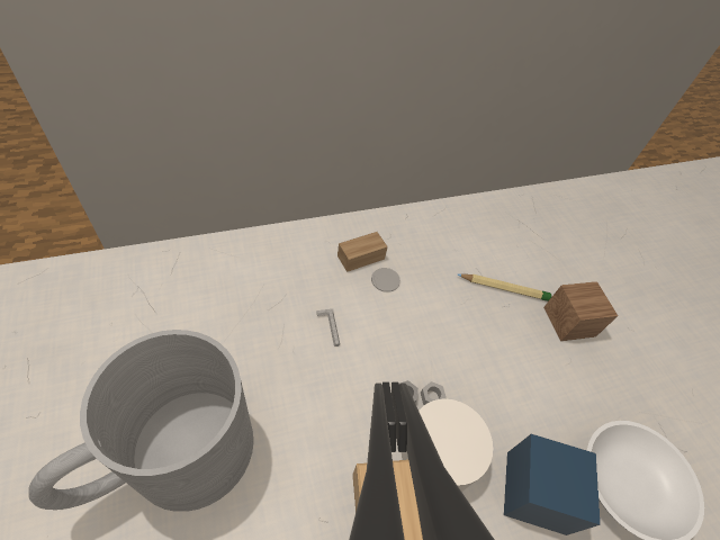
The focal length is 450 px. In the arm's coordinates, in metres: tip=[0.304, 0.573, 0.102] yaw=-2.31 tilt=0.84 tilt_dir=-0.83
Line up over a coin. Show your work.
Coin: pixel (385, 279)
Where the gripper would land if it went straight down: (340, 513)
Offset right in the picture ≈ 0.035 m
Offset up in the picture ≈ 0.185 m
Picture right, in the arm's axes = (cos(yaw), sin(yaw)) = (cos(-2.31), sin(-2.31)) = (-0.674, -0.739)
Picture up, in the arm's axes = (-sin(yaw), cos(yaw)) = (0.739, -0.674)
Move = offset right × picture right + offset up × picture up = 0.035 × (-0.674, -0.739) + 0.185 × (0.739, -0.674) = (0.113, -0.151) m
New position = tip + move = (0.304, 0.573) + (0.113, -0.151) = (0.417, 0.422) m
Distance to move = √(0.113² + (-0.151)²) = 0.189 m
Lined up to begin with (within 0.02 m)? 0.189 ≥ 0.02, so no
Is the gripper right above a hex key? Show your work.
Hex key: pixel (332, 324)
Where the gripper would land if it went straight down: (340, 513)
Offset right in the picture ≈ -0.011 m
Offset up in the picture ≈ 0.135 m
Picture right, in the arm's axes = (cos(yaw), sin(yaw)) = (cos(-2.31), sin(-2.31)) = (-0.674, -0.739)
Picture up, in the arm's axes = (-sin(yaw), cos(yaw)) = (0.739, -0.674)
Move = offset right × picture right + offset up × picture up = -0.011 × (-0.674, -0.739) + 0.135 × (0.739, -0.674) = (0.107, -0.083) m
New position = tip + move = (0.304, 0.573) + (0.107, -0.083) = (0.411, 0.490) m
Distance to move = √(0.107² + (-0.083)²) = 0.135 m
Lined up (within 0.02 m)? 0.135 ≥ 0.02, so no
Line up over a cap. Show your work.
Cap: pixel (458, 440)
Where the gripper would land if it went straight down: (340, 513)
Offset right in the picture ≈ 0.073 m
Offset up in the picture ≈ 0.038 m
Picture right, in the arm's axes = (cos(yaw), sin(yaw)) = (cos(-2.31), sin(-2.31)) = (-0.674, -0.739)
Picture up, in the arm's axes = (-sin(yaw), cos(yaw)) = (0.739, -0.674)
Move = offset right × picture right + offset up × picture up = 0.073 × (-0.674, -0.739) + 0.038 × (0.739, -0.674) = (-0.021, -0.080) m
New position = tip + move = (0.304, 0.573) + (-0.021, -0.080) = (0.283, 0.493) m
Distance to move = √((-0.021)² + (-0.080)²) = 0.083 m
Lined up to begin with (within 0.02 m)? 0.083 ≥ 0.02, so no
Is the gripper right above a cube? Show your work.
Cube: pixel (551, 485)
Where the gripper would land if it went straight down: (340, 513)
Offset right in the picture ≈ 0.124 m
Offset up in the picture ≈ 0.010 m
Picture right, in the arm's axes = (cos(yaw), sin(yaw)) = (cos(-2.31), sin(-2.31)) = (-0.674, -0.739)
Picture up, in the arm's axes = (-sin(yaw), cos(yaw)) = (0.739, -0.674)
Move = offset right × picture right + offset up × picture up = 0.124 × (-0.674, -0.739) + 0.010 × (0.739, -0.674) = (-0.076, -0.098) m
New position = tip + move = (0.304, 0.573) + (-0.076, -0.098) = (0.228, 0.475) m
Distance to move = √((-0.076)² + (-0.098)²) = 0.124 m
Lined up (within 0.02 m)? 0.124 ≥ 0.02, so no
